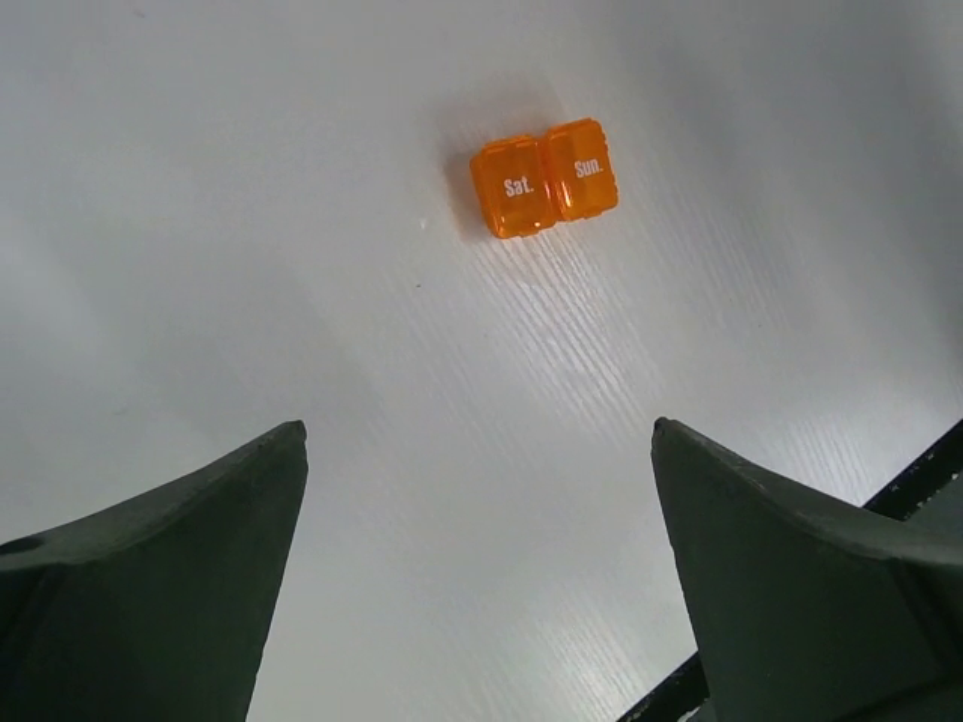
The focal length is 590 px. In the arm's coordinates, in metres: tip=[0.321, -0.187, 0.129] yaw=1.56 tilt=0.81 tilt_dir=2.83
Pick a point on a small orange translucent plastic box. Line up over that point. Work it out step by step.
Small orange translucent plastic box: at (533, 181)
Where the gripper would land: (401, 373)
Gap right in the picture ≈ 0.054 m
Gap up in the picture ≈ 0.084 m
Picture right, in the arm's axes = (cos(yaw), sin(yaw)) = (cos(1.56), sin(1.56)) = (0.011, 1.000)
Picture up, in the arm's axes = (-sin(yaw), cos(yaw)) = (-1.000, 0.011)
Move = gap right · picture right + gap up · picture up = 0.054 · (0.011, 1.000) + 0.084 · (-1.000, 0.011) = (-0.083, 0.055) m
Goal = tip + move = (0.321, -0.187) + (-0.083, 0.055) = (0.238, -0.132) m
Length of the move = √((-0.083)² + 0.055²) = 0.100 m
Lined up before moving (within 0.02 m)? 0.100 ≥ 0.02, so no
